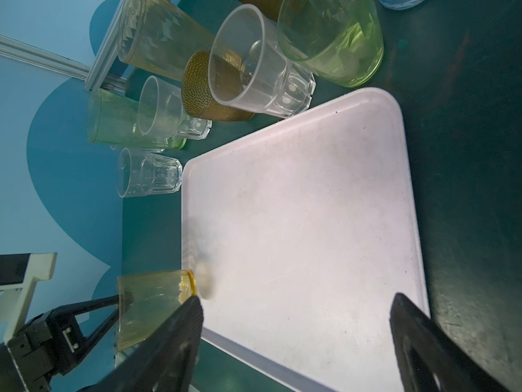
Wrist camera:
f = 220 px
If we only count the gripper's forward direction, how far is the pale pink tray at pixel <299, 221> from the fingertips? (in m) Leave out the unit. 0.145
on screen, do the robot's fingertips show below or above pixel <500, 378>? above
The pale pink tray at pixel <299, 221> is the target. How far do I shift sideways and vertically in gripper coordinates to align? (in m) right 0.008 and down 0.057
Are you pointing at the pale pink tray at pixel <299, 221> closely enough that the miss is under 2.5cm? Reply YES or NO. NO
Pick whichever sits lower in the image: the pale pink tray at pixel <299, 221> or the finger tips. the finger tips
